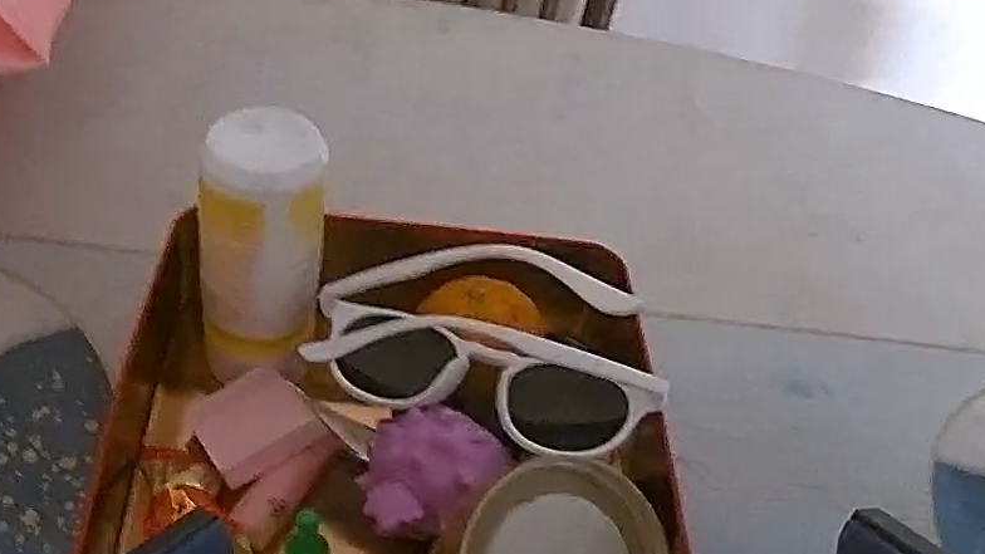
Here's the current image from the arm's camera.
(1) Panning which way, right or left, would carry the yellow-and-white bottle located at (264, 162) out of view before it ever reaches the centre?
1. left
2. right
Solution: 2
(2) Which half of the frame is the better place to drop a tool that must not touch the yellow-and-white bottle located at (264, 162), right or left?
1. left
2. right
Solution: 2
